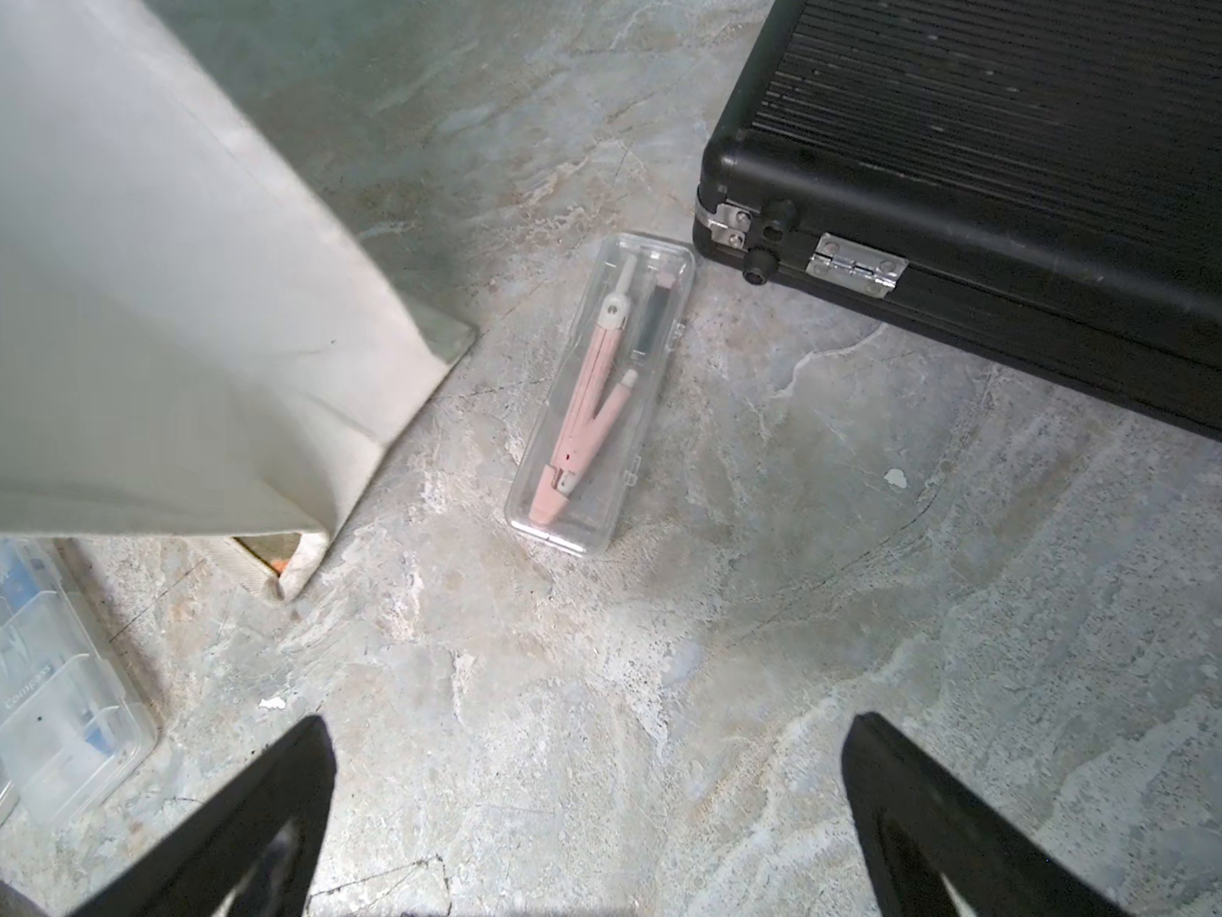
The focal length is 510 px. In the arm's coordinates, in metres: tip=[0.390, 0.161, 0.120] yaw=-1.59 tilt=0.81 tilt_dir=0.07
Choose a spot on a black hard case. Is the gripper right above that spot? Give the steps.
Black hard case: at (1023, 159)
Where the gripper would land: (607, 696)
Offset right in the picture ~ 0.154 m
Offset up in the picture ~ 0.173 m
Picture right, in the arm's axes = (cos(yaw), sin(yaw)) = (cos(-1.59), sin(-1.59)) = (-0.019, -1.000)
Picture up, in the arm's axes = (-sin(yaw), cos(yaw)) = (1.000, -0.019)
Move = offset right * picture right + offset up * picture up = 0.154 * (-0.019, -1.000) + 0.173 * (1.000, -0.019) = (0.170, -0.157) m
Target = tip + move = (0.390, 0.161) + (0.170, -0.157) = (0.560, 0.004) m
Distance to move = sqrt(0.170**2 + (-0.157)**2) = 0.231 m
Lined up (within 0.02 m)? 0.231 >= 0.02, so no
